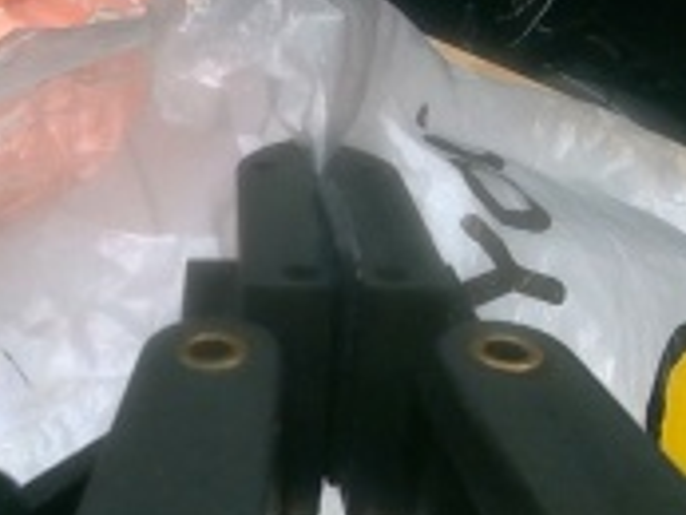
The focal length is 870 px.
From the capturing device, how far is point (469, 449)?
6.8cm

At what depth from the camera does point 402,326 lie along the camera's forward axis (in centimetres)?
8.0

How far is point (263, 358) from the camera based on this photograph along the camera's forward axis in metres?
0.072

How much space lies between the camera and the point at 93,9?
46.8 cm

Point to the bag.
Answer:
(235,61)

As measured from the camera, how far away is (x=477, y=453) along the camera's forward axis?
0.067 meters

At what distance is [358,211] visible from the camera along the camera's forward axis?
0.092m

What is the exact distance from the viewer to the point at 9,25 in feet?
1.585

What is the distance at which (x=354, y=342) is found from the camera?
81mm

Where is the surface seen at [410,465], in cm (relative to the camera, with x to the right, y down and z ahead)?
(0.6, 1.9, 8.4)

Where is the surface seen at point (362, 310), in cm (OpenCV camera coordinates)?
(0.2, 0.5, 7.9)

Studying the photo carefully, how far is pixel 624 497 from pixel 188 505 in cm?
2.8
